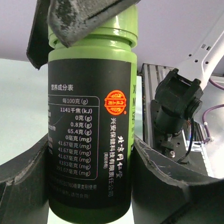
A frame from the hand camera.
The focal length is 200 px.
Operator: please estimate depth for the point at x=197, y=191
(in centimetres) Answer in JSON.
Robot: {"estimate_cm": 4.9}
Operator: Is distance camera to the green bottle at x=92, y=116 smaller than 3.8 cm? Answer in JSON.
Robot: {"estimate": false}
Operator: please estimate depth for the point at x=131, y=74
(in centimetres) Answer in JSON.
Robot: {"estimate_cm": 10.4}
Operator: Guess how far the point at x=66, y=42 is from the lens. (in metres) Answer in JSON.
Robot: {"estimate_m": 0.078}
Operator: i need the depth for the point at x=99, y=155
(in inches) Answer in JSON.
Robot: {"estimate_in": 3.8}
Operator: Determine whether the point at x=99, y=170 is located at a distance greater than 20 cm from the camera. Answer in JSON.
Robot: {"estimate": false}
